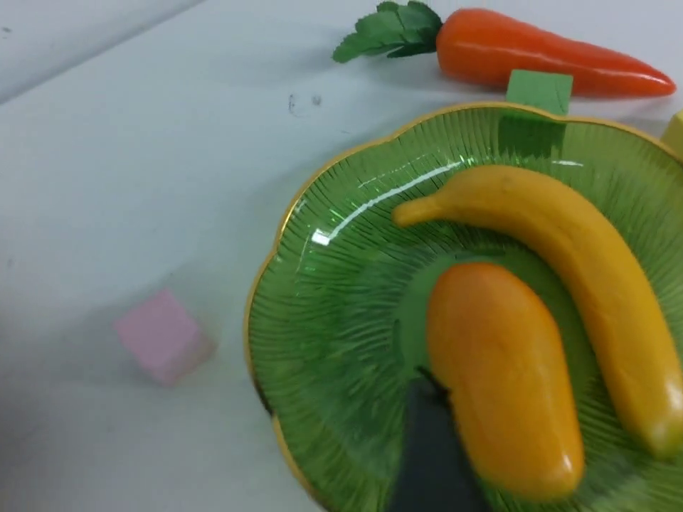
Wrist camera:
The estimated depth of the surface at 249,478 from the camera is 33 cm.
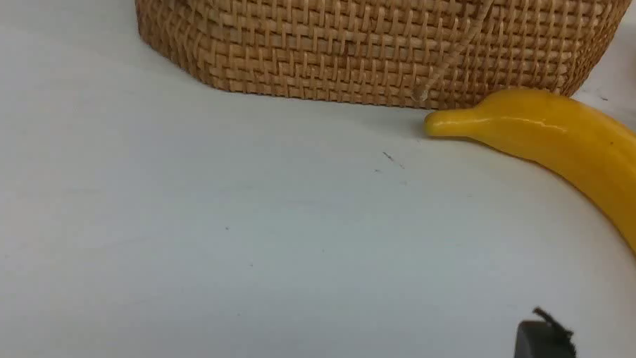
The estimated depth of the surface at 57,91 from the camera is 29 cm.
